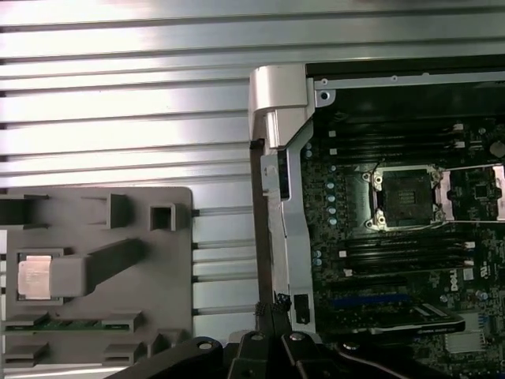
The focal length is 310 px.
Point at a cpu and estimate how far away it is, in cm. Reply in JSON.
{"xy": [34, 278], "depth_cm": 35.3}
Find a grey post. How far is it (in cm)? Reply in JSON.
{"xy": [99, 263], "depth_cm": 26.1}
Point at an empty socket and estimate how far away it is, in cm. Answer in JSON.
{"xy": [402, 198], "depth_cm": 36.5}
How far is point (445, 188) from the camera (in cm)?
35.9
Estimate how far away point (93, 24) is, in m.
0.38
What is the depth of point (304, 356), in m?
0.10
